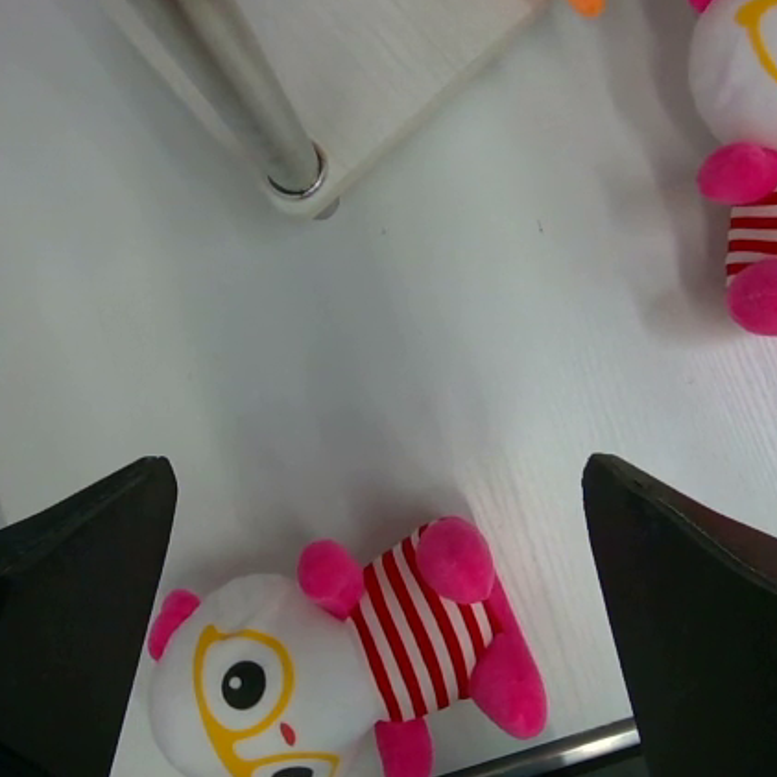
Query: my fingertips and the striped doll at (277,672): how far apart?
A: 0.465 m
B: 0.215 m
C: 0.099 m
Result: B
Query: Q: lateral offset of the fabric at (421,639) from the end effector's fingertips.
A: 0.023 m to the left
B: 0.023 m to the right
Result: B
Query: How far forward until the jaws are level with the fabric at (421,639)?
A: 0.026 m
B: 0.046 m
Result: B
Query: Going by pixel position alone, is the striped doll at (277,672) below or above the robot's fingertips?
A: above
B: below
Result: B
